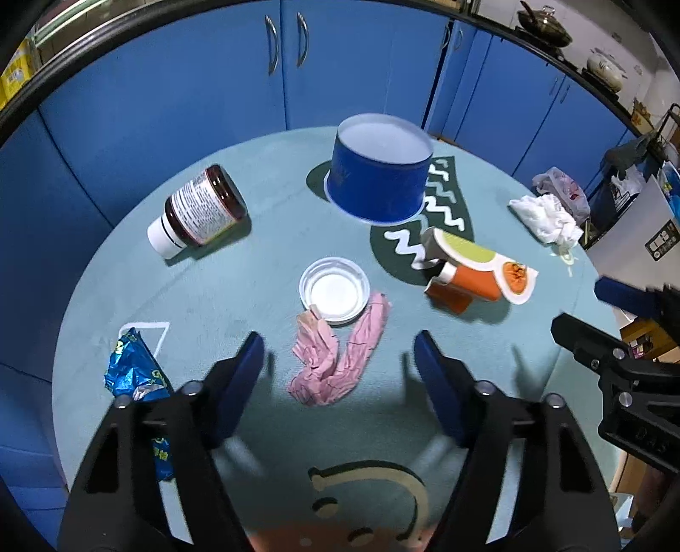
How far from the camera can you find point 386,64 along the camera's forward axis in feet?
1.724

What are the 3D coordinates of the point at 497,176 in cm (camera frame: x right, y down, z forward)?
(17.9, -10.9, 24.1)

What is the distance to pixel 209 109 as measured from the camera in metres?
0.304

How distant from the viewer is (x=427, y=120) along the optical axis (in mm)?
954

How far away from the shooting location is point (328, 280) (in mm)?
155

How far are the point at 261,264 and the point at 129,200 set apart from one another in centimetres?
30.4

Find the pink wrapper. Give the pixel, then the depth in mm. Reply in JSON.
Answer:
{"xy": [324, 376], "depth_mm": 124}

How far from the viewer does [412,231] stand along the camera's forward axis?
19.0 cm

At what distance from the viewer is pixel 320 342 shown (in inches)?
4.98

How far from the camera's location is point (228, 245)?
17.6 cm

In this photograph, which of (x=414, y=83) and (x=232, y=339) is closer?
(x=232, y=339)

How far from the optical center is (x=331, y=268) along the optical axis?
0.160 meters

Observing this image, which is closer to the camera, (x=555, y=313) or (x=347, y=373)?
(x=347, y=373)

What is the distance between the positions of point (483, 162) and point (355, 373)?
272 mm

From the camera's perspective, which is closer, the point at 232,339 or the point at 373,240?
the point at 232,339

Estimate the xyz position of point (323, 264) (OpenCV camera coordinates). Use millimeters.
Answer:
(-9, -5, 159)

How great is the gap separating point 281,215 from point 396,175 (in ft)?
0.291

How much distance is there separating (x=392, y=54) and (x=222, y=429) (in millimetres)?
793
